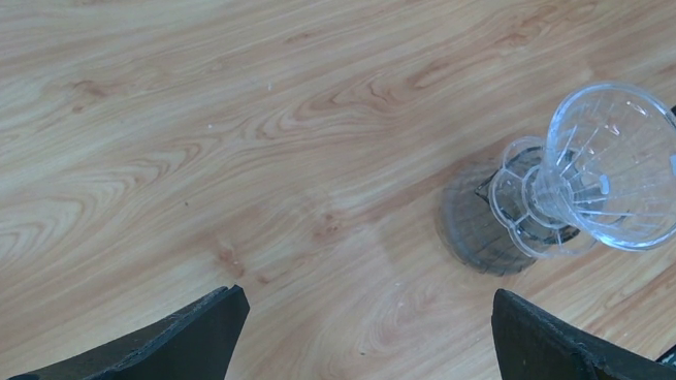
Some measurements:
| fingers to the dripper near [618, 164] forward along the approach axis | 6.2 inches |
| the dripper near [618, 164] left/right of gripper | right |
